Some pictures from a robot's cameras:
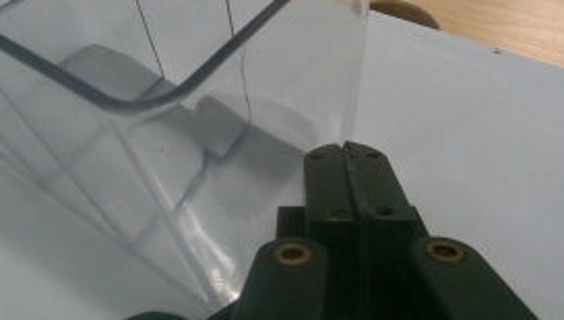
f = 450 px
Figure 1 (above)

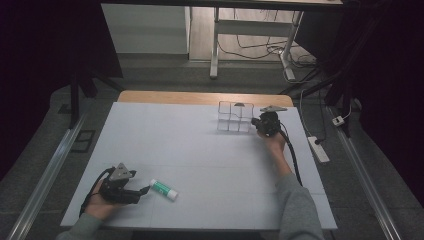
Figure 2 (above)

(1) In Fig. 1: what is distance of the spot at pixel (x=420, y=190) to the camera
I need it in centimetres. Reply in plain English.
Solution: By my estimate, the spot at pixel (x=420, y=190) is 14.4 cm from the camera.
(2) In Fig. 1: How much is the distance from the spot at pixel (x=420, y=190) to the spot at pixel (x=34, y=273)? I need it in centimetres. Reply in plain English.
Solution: The 3D distance between the spot at pixel (x=420, y=190) and the spot at pixel (x=34, y=273) comes to 12.1 cm.
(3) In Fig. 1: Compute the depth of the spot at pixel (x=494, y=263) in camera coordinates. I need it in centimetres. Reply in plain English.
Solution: Along the camera's viewing axis, the spot at pixel (x=494, y=263) is 12.8 cm out.
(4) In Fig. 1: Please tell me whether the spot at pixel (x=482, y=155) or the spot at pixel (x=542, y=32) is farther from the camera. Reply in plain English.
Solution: Out of the spot at pixel (x=482, y=155) and the spot at pixel (x=542, y=32), the one further from the camera is the spot at pixel (x=542, y=32).
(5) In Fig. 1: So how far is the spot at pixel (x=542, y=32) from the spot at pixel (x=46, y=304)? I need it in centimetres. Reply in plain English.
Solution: The spot at pixel (x=542, y=32) and the spot at pixel (x=46, y=304) sit about 23.8 cm from each other.
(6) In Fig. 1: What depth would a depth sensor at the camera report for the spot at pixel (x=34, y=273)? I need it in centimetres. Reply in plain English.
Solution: The camera is separated from the spot at pixel (x=34, y=273) by 13.5 cm.
